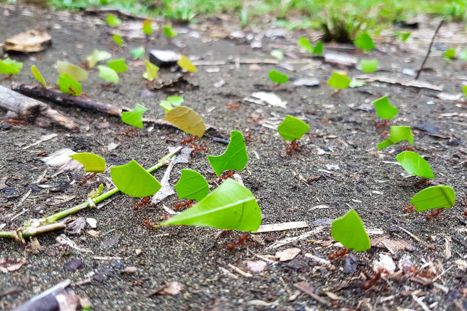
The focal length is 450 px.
The estimated depth of the thin stick at column 429, row 50 from the camera is 38.5 centimetres.
Measured from the camera, the dry bark piece at column 28, row 41 is 41.8 centimetres away.
In camera coordinates, the surface at column 1, row 200 has a depth of 23.8 centimetres.
